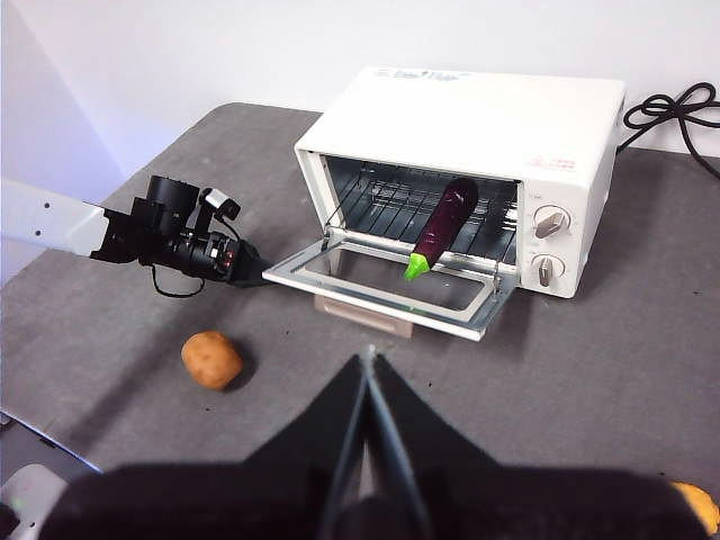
> Depth estimate for the eggplant at x=444, y=223, please. Give it in cm.
62.4 cm
> Estimate the distance from the camera to the surface at x=506, y=406. Give it in cm.
57.3 cm
> Please report the distance between the lens and the table at x=609, y=360. Give it in cm.
58.9 cm
> Compute the depth of the oven at x=495, y=124 in camera coordinates. Give it in cm.
59.7 cm
> Check whether the distance from the camera to the surface at x=570, y=21 is below 100 cm.
Yep
> does the camera sit more than 40 cm from the surface at x=437, y=133
Yep
> camera distance: the surface at x=318, y=66 less than the surface at x=541, y=298?
Nope
> Camera-to-surface at x=368, y=115 range? Give it in cm.
66.6 cm
